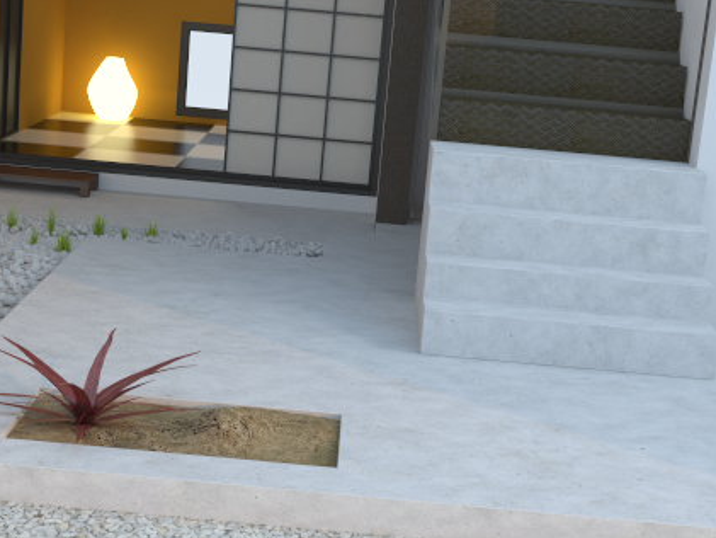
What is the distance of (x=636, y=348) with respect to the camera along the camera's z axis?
588 centimetres

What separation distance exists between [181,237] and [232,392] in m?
3.15

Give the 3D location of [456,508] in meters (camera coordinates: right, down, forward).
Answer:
(0.28, 0.68, 4.29)

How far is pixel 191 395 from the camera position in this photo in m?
5.08

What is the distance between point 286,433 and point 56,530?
901 millimetres

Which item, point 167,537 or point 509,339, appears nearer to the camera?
point 167,537

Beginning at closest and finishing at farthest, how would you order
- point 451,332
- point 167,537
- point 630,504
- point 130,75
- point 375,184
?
point 167,537 < point 630,504 < point 451,332 < point 375,184 < point 130,75

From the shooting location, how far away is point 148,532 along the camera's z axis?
4.17m

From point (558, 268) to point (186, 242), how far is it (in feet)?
8.28

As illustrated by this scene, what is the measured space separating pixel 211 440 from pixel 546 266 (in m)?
2.01

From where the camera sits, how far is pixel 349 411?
5071mm

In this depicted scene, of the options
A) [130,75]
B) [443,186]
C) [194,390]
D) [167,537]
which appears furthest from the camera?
[130,75]

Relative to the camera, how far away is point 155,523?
4.24 meters

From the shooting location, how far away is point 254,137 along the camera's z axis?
9.42 meters

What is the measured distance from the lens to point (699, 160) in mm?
6488

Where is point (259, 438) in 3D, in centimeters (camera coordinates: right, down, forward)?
(-31, 53, 468)

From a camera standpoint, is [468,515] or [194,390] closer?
[468,515]

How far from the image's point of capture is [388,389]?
5377 millimetres

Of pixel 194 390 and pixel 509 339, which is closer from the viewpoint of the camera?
pixel 194 390

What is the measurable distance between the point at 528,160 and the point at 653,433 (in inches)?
62.9

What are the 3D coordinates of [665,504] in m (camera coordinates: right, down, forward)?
(0.91, 0.70, 4.44)

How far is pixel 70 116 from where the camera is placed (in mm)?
11796

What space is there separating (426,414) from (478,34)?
8.35 feet
